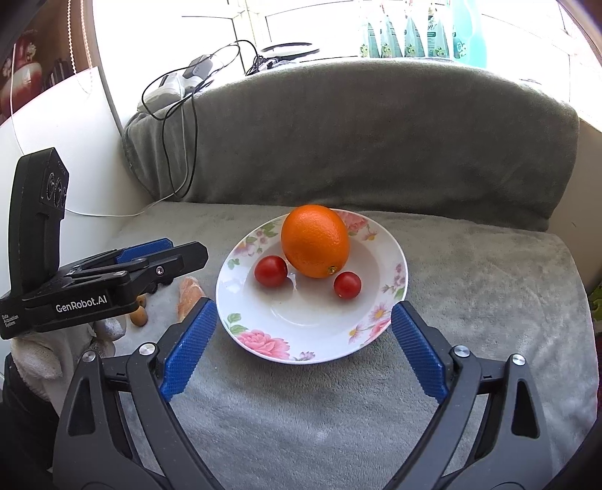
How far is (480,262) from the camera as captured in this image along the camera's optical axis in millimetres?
200

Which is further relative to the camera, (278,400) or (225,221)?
(225,221)

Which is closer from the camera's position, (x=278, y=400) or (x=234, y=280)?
(x=278, y=400)

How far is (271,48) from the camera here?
638mm

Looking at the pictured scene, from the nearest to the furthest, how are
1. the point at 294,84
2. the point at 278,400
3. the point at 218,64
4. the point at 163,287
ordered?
1. the point at 278,400
2. the point at 294,84
3. the point at 163,287
4. the point at 218,64

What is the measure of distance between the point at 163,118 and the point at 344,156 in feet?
1.004

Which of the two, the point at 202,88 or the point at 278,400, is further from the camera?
the point at 202,88

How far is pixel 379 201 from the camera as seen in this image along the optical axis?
1.005 feet

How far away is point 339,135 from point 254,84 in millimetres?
129

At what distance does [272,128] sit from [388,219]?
0.193 m

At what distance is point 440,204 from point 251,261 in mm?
251

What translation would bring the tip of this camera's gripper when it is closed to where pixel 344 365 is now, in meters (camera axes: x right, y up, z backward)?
(0.033, -0.066, -0.036)

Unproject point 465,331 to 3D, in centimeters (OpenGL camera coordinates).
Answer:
(14.4, -8.2, -15.5)

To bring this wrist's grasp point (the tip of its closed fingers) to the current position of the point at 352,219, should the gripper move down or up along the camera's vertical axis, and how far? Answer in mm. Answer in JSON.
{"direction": "up", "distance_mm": 57}

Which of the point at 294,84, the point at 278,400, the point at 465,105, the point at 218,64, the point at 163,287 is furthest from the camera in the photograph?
the point at 218,64

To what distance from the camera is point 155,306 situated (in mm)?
243

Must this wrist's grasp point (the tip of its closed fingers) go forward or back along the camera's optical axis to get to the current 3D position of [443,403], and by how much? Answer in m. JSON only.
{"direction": "back", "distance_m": 0.084}

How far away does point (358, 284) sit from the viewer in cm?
19.4

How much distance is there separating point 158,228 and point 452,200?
1.589ft

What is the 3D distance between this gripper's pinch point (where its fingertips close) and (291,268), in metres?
0.118

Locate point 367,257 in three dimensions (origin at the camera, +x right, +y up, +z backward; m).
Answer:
(0.065, -0.019, -0.226)

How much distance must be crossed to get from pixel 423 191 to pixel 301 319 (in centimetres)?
22.0

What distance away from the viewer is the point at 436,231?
0.248m

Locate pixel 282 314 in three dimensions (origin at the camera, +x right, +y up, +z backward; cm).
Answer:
(-1.9, -7.1, -20.9)

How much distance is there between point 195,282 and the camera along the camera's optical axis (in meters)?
0.241

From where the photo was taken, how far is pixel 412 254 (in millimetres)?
233

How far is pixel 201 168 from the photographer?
1.224 feet
